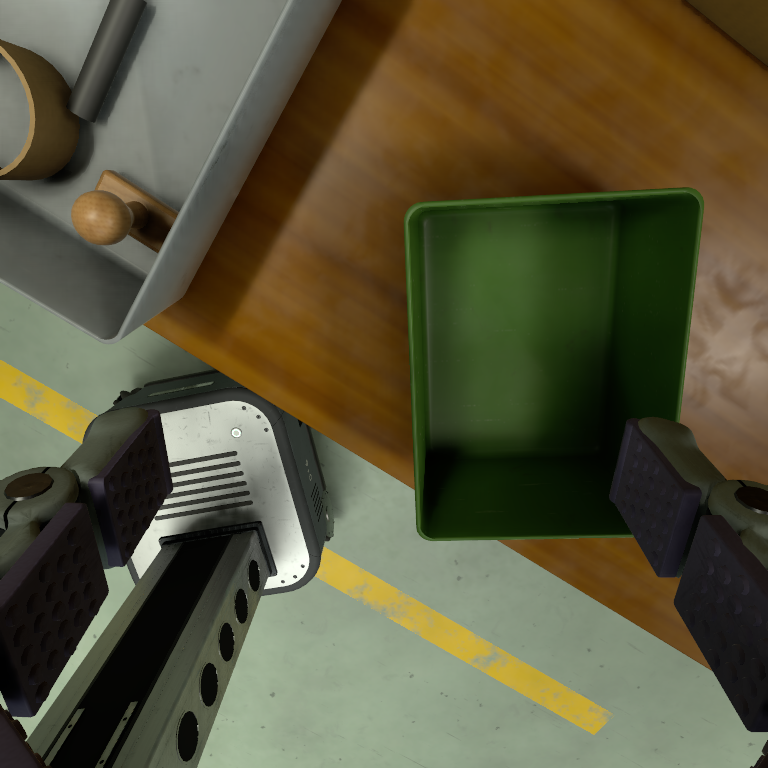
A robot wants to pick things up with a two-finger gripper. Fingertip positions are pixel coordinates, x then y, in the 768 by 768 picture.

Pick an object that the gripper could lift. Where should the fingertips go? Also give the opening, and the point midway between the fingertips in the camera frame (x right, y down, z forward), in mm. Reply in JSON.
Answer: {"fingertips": [[106, 172], [126, 258]], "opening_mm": 51, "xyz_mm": [-164, -103, 358]}

